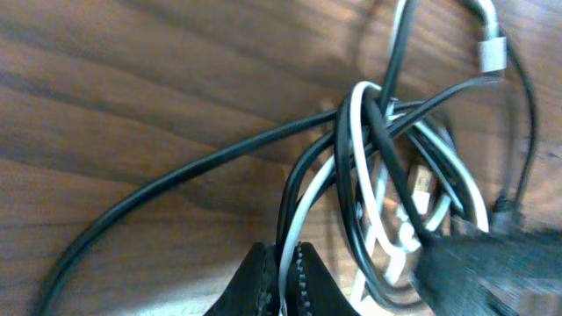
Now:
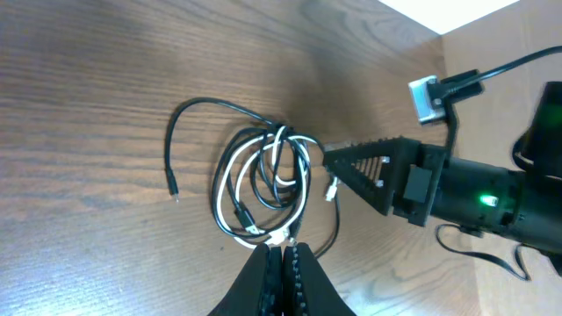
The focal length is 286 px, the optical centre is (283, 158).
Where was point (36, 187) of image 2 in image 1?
out of view
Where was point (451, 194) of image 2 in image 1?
out of view
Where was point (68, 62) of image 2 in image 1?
out of view
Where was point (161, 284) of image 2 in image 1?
out of view
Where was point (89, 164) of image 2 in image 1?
out of view
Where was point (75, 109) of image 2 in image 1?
out of view
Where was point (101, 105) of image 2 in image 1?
out of view
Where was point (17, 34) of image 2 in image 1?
out of view
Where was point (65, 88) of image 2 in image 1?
out of view
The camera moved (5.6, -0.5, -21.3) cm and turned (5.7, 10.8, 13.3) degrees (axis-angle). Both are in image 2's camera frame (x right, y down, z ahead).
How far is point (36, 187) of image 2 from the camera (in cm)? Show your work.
Same point in image 1: out of view, so can't triangulate
Depth ≈ 21.8 cm
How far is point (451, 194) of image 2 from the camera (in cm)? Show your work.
Same point in image 1: out of view, so can't triangulate
Depth ≈ 22.9 cm
